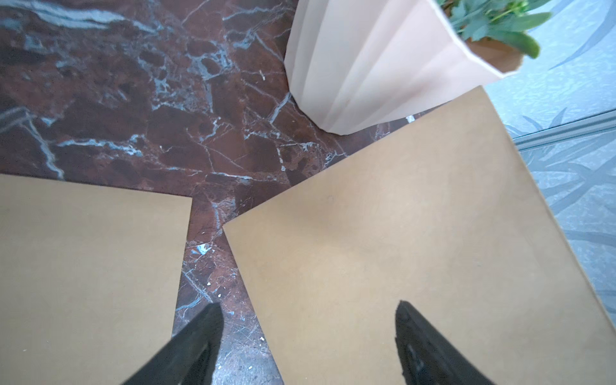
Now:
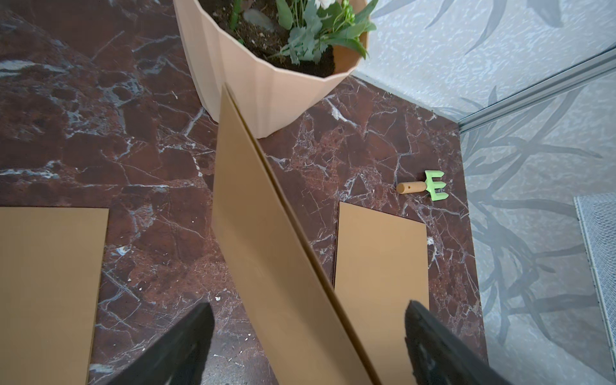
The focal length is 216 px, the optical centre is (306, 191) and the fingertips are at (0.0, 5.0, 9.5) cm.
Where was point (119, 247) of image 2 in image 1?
[200, 245]
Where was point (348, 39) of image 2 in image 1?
[512, 32]
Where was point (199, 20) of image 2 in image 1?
out of view
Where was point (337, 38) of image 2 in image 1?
[495, 29]
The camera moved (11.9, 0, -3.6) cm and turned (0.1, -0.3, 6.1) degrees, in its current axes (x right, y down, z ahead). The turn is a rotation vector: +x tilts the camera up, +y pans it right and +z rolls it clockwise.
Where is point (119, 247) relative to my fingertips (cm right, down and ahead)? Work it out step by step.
In image 1: (200, 245)
Lens distortion: small
Without the rotation = (200, 245) rotated by (-0.1, 0.3, -6.1) degrees = (208, 256)
Disparity in x = 208 - 119 = 89 px
Pixels from centre = 208 - 306 = -98 px
Depth = (focal length · move right - pixels from centre · move ahead) / disparity = (216 · 11.9 - (-98) · (-3.6)) / 89 = (2570.4 - 352.8) / 89 = 2217.6 / 89 = 24.9 cm
Right of the camera ≈ -21.7 cm
Down from the camera ≈ 6.1 cm
From the fingertips = (right, down, depth) - fingertips = (-21.7, 6.1, 24.9) - (0.0, 5.0, 9.5) = (-21.7, 1.1, 15.4) cm
If I closed now, would that point be between the fingertips? no
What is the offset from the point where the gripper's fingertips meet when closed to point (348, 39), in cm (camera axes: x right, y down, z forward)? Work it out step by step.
In image 1: (512, 32)
Lens distortion: small
Without the rotation = (512, 32) rotated by (-0.1, 0.3, -6.1) degrees = (496, 11)
Disparity in x = 496 - 348 = 148 px
Pixels from centre = 496 - 306 = 190 px
Depth = (focal length · move right - pixels from centre · move ahead) / disparity = (216 · 11.9 - 190 · (-3.6)) / 148 = (2570.4 - (-684)) / 148 = 3254.4 / 148 = 22.0 cm
Right of the camera ≈ 4.2 cm
Down from the camera ≈ -14.5 cm
From the fingertips = (right, down, depth) - fingertips = (4.2, -14.5, 22.0) - (0.0, 5.0, 9.5) = (4.2, -19.5, 12.5) cm
If I closed now, would that point be between the fingertips? no
